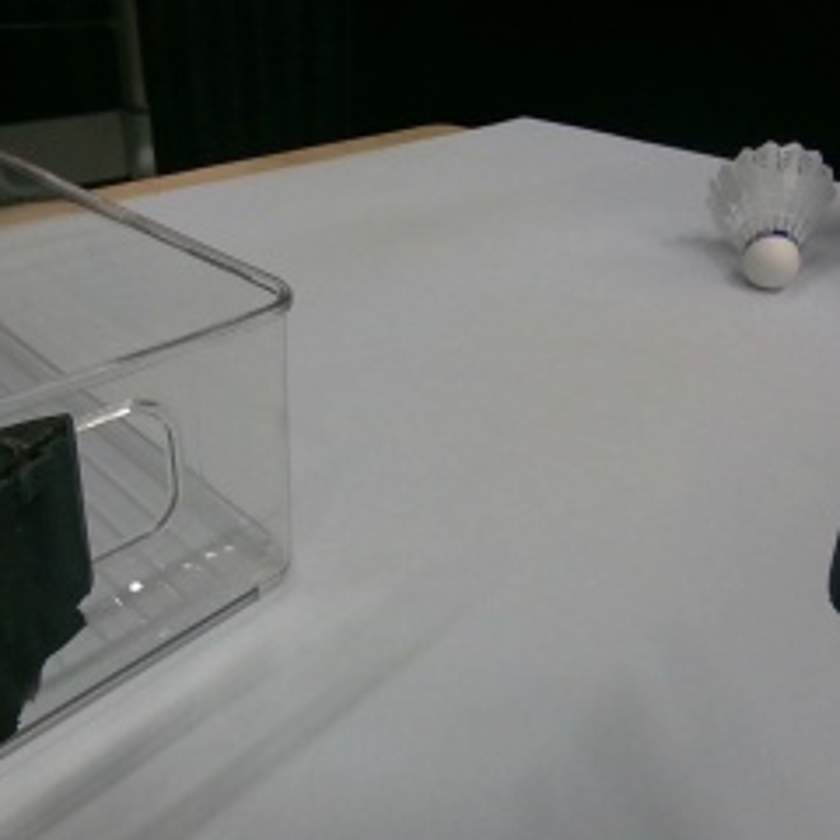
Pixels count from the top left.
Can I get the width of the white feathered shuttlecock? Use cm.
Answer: 5.7 centimetres
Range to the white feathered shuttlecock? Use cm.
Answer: 39.4 centimetres
